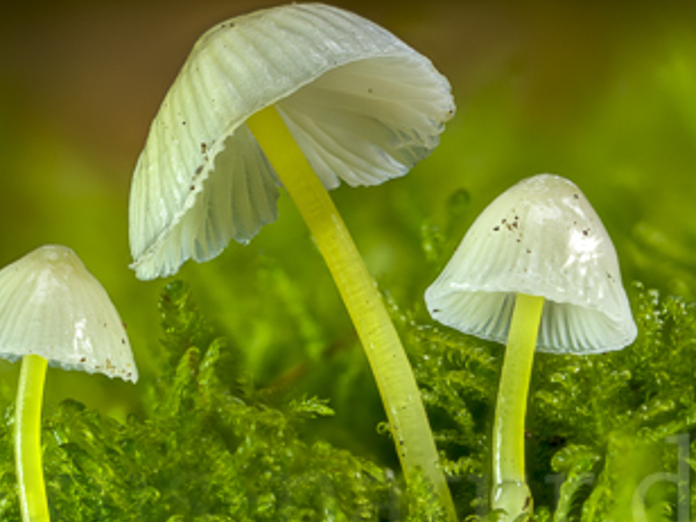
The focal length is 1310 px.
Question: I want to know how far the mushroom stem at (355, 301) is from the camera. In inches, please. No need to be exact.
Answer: around 3 inches

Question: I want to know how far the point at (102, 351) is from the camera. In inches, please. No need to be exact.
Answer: around 3 inches

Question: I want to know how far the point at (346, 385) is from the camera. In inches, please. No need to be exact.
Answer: around 3 inches

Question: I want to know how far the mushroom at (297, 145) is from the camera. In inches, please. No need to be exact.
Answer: around 3 inches

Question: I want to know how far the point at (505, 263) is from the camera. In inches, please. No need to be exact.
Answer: around 3 inches

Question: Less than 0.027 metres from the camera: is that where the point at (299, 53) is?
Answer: no

